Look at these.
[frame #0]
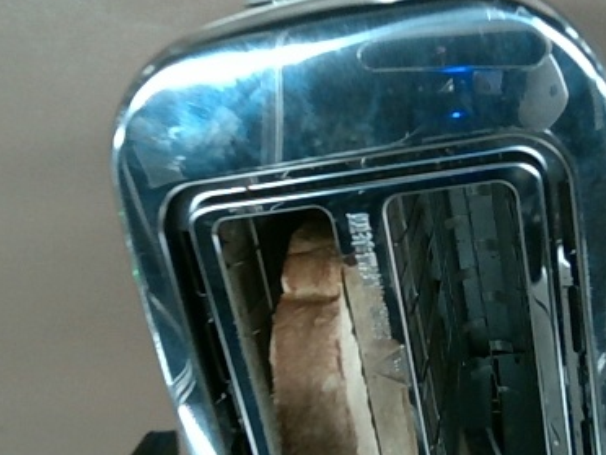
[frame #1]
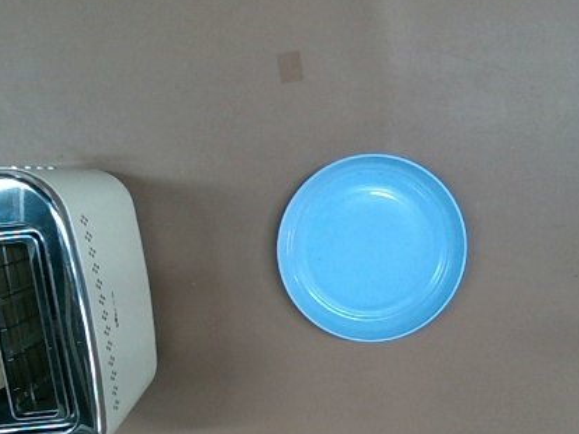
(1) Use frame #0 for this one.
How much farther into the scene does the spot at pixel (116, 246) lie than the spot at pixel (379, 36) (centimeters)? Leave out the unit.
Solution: 25.7
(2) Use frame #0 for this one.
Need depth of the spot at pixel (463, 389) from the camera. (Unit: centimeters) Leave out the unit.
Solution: 22.6
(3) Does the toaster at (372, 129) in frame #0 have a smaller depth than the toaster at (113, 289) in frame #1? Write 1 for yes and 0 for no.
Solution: 1
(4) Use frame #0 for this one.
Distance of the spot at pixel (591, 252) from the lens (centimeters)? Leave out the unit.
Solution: 16.7
